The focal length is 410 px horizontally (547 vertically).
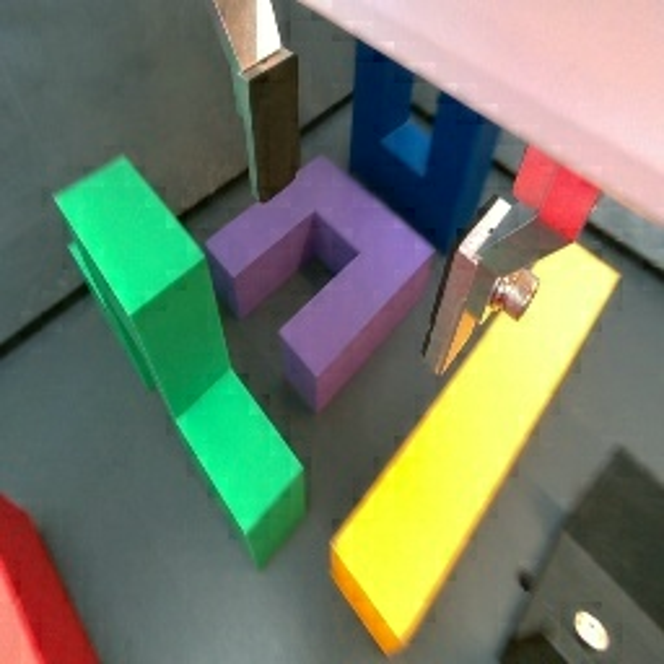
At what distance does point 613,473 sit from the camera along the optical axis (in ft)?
0.60

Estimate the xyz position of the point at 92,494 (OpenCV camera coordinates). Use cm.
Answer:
(-11.9, 6.1, 20.6)

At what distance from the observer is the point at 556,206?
0.09 metres

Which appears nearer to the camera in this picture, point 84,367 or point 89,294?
point 84,367

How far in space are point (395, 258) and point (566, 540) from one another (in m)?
0.14

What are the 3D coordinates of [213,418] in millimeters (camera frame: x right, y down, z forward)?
(-48, 27, 177)

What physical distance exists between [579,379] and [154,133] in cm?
30.0

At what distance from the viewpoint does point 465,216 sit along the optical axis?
277 millimetres

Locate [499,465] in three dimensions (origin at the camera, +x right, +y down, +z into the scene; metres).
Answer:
(0.077, 0.043, 0.178)

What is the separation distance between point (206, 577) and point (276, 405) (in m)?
0.07

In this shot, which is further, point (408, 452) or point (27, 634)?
point (408, 452)

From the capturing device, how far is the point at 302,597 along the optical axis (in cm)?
18.7

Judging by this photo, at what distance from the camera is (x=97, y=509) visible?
202 mm

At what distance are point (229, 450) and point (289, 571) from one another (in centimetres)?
5.7

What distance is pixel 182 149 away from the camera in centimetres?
28.8

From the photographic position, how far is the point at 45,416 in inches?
8.83

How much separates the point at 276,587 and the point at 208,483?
0.157 ft

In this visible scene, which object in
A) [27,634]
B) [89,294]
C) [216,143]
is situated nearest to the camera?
[27,634]

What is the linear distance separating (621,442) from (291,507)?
0.19 m

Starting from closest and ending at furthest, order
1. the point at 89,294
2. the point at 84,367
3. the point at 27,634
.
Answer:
the point at 27,634, the point at 84,367, the point at 89,294

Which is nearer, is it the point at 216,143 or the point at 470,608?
the point at 470,608

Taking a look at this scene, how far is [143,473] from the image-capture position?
21.1cm

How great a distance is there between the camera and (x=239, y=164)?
1.022ft
